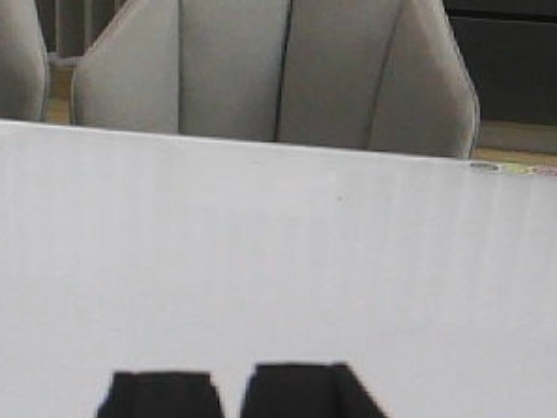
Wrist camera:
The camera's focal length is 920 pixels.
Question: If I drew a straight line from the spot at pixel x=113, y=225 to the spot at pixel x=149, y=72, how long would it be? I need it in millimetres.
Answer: 486 mm

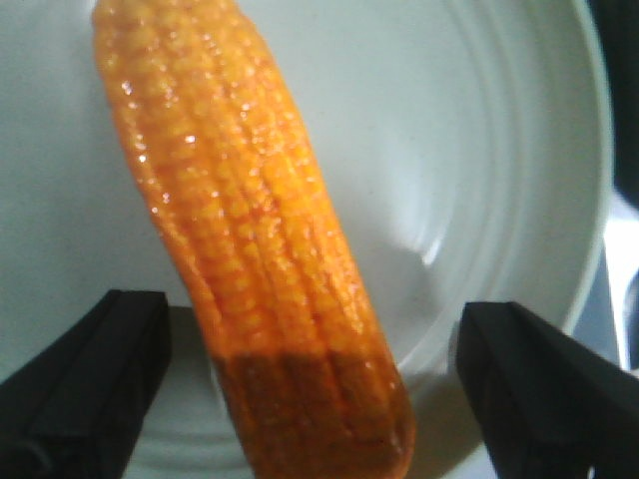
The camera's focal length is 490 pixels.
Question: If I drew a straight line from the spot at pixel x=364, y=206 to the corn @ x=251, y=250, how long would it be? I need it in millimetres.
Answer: 51 mm

